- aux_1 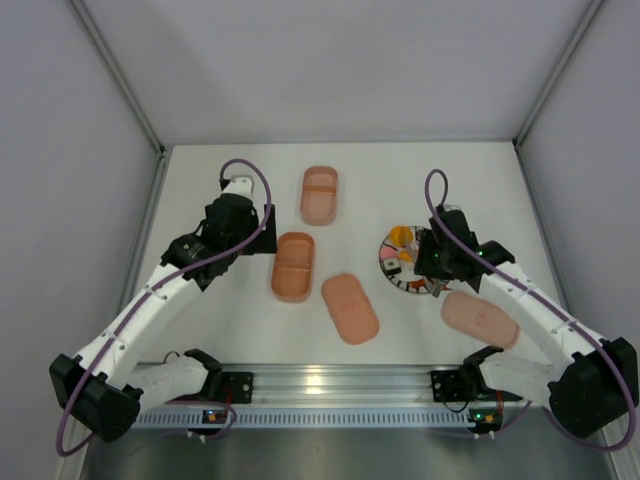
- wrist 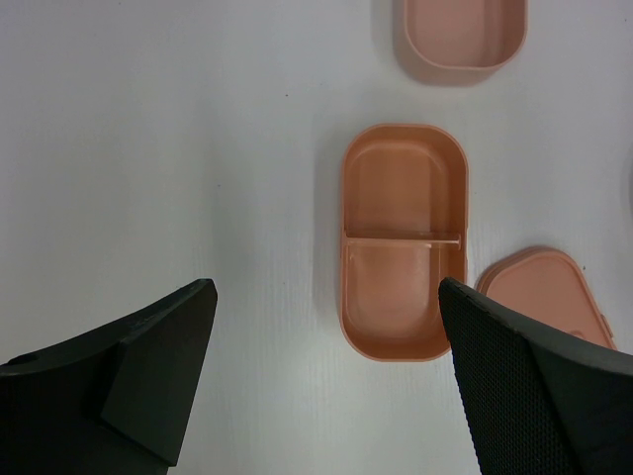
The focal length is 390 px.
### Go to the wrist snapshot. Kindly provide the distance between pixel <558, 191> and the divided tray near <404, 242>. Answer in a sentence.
In the real scene, pixel <558, 191> and the divided tray near <404, 242> are separated by 0.158 metres, point to point.

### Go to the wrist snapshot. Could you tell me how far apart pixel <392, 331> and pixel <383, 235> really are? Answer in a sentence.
The distance separating pixel <392, 331> and pixel <383, 235> is roughly 0.085 metres.

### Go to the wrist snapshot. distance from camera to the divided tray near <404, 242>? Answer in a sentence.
The camera is separated from the divided tray near <404, 242> by 0.326 metres.

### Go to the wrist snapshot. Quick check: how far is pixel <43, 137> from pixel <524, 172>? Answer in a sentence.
The real-world distance between pixel <43, 137> and pixel <524, 172> is approximately 0.433 metres.

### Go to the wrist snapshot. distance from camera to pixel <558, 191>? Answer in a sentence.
Along the camera's viewing axis, pixel <558, 191> is 0.352 metres out.

